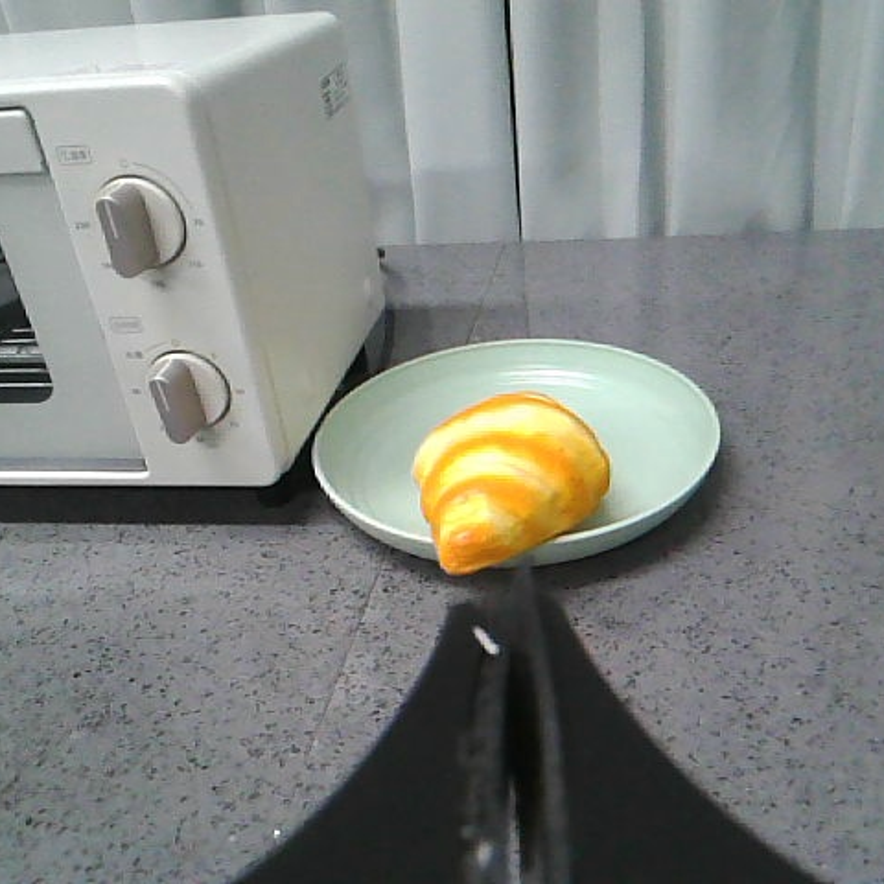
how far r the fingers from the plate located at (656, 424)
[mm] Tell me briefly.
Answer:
The plate located at (656, 424) lies roughly 363 millimeters from the fingertips.
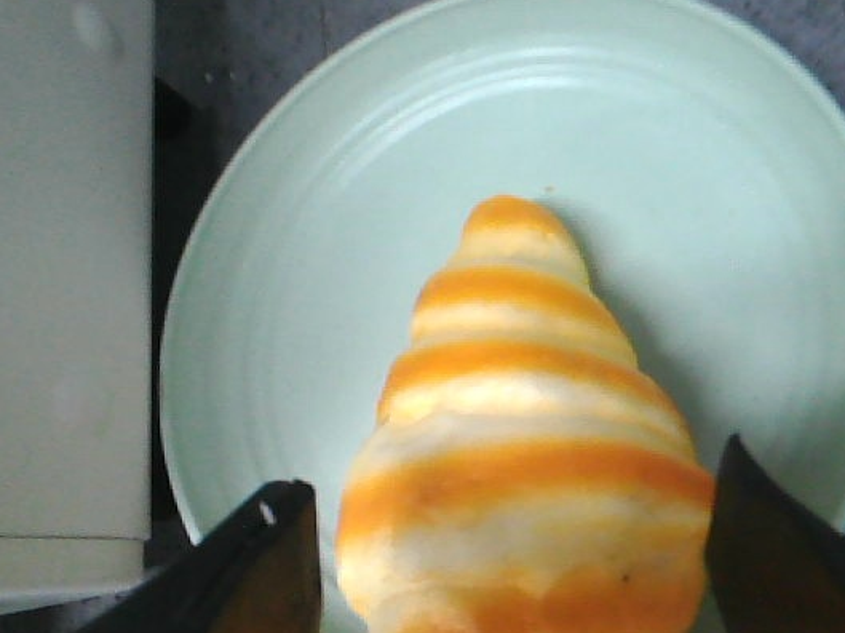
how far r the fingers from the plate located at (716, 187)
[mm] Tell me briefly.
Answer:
The plate located at (716, 187) lies roughly 131 millimeters from the fingertips.
